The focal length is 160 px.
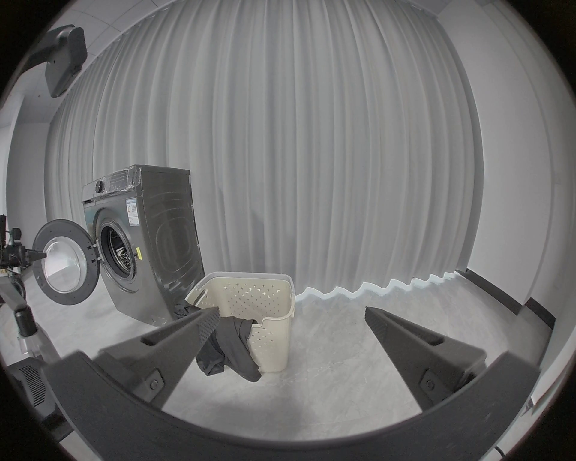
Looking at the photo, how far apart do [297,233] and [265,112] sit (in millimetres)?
690

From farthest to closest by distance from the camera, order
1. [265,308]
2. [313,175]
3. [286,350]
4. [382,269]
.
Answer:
[382,269]
[313,175]
[265,308]
[286,350]

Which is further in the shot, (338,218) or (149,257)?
(338,218)

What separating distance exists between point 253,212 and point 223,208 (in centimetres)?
20.0

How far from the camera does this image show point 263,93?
67.0 cm

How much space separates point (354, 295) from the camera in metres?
1.001

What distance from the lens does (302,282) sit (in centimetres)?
97.4

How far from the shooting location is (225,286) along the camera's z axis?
66.9 cm

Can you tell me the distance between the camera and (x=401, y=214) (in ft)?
2.735

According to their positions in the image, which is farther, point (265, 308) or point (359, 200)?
point (359, 200)

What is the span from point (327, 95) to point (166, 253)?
1175mm

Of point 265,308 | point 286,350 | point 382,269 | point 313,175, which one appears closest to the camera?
point 286,350

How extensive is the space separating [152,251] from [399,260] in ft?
4.729

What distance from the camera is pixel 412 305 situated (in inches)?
31.90

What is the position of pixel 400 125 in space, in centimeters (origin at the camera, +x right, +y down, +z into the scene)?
(67.8, -63.1, 70.0)

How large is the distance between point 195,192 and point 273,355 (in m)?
0.927

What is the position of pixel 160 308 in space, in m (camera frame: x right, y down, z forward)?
(-0.635, 0.393, 0.586)

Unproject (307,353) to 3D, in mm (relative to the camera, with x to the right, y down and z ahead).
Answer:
(90, 570, 600)

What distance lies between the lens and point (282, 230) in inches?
36.04

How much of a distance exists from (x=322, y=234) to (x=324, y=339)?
1.890 feet

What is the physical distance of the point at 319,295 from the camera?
1027mm

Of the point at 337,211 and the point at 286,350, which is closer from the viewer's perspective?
the point at 286,350

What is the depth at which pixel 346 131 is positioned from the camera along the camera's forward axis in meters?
0.740
